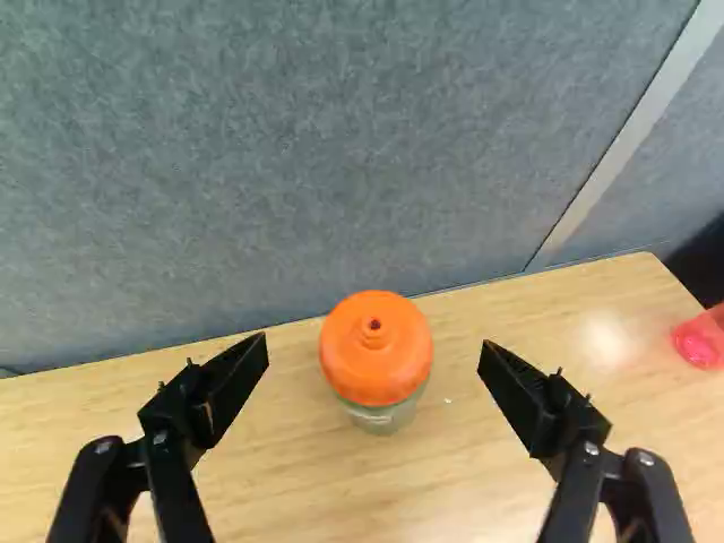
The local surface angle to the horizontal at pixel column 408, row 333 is 20 deg.
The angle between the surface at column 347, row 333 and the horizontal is 21 deg.
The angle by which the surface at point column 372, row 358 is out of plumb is 69 deg.
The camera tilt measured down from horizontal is 54 deg.
